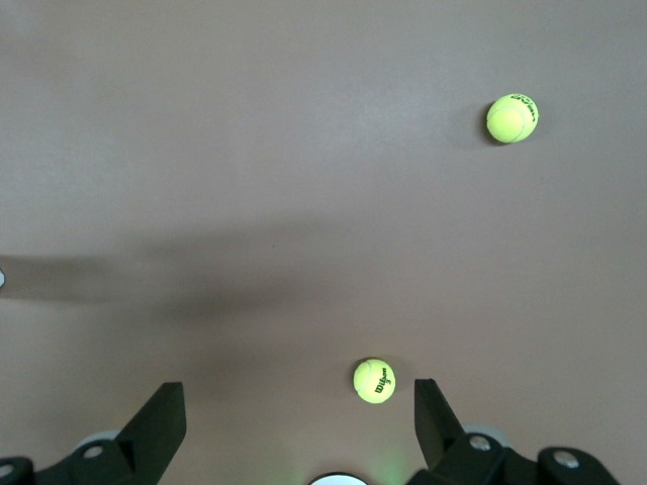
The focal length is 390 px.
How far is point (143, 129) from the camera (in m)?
0.598
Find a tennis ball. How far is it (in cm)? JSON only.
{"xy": [374, 380], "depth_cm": 61.7}
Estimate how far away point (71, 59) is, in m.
0.578
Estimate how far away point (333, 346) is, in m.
0.670
